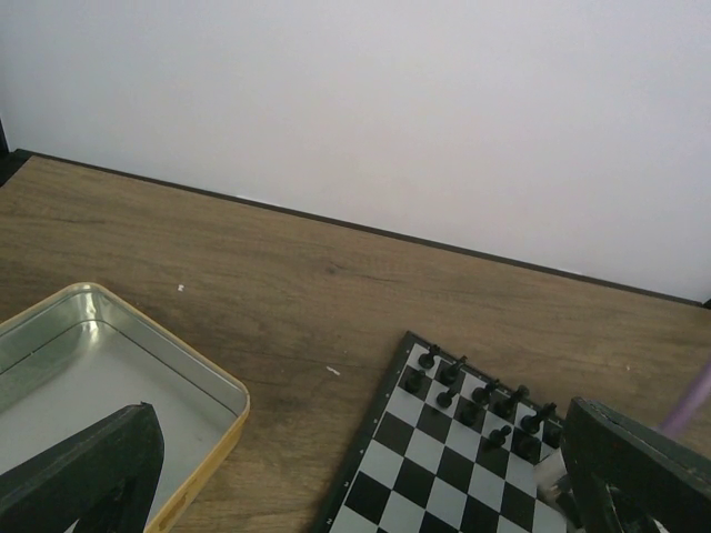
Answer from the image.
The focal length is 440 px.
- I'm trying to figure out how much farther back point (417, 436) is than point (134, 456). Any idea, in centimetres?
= 31.9
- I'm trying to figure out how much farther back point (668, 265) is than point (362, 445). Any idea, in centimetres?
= 37.4
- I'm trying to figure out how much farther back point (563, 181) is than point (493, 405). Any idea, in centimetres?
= 16.4
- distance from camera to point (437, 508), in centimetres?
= 36.2
